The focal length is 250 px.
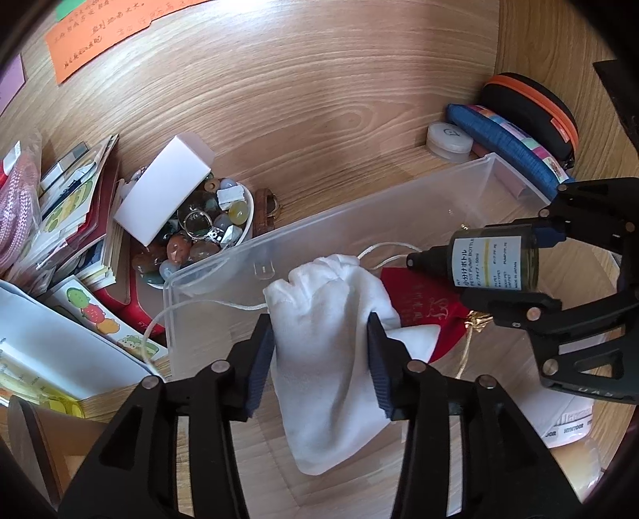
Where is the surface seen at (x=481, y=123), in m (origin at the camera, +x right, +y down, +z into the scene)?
(0.203, -0.169, 0.222)

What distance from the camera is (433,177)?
5.52 inches

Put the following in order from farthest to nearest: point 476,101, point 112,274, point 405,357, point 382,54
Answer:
1. point 476,101
2. point 382,54
3. point 112,274
4. point 405,357

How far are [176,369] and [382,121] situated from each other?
29.6 cm

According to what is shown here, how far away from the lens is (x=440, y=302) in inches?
5.52

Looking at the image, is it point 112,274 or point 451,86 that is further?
point 451,86

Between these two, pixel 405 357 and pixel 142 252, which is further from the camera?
pixel 142 252

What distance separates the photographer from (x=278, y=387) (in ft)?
0.35

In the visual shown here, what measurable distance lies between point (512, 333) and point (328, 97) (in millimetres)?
265

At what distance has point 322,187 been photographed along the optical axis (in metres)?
0.26

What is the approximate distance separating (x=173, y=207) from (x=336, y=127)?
0.586 ft

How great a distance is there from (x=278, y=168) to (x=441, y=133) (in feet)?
0.70

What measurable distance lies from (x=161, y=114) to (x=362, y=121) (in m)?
0.20

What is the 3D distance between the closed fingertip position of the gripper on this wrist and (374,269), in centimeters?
7.2

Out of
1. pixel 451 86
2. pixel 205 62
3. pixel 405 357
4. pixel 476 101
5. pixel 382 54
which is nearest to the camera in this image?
pixel 405 357

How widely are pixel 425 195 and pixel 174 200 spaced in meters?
0.16

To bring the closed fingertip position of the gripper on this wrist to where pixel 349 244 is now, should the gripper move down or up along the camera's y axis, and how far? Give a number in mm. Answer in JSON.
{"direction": "up", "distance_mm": 44}

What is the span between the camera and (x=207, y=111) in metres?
0.16

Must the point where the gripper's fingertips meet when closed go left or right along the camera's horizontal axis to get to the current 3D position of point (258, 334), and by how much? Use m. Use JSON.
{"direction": "left", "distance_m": 0.026}

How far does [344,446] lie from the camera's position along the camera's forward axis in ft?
0.30

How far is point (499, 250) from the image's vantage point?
0.10 metres

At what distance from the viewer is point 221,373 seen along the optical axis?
0.07 meters

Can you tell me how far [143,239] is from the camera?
13.5 centimetres

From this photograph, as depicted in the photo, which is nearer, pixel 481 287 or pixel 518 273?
pixel 518 273

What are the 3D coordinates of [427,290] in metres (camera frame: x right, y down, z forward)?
(0.071, 0.021, 0.150)

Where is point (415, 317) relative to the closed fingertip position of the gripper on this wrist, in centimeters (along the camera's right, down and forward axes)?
(6.0, 0.2, 1.1)

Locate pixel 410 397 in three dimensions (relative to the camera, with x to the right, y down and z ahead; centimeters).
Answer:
(2.9, 4.5, 6.6)
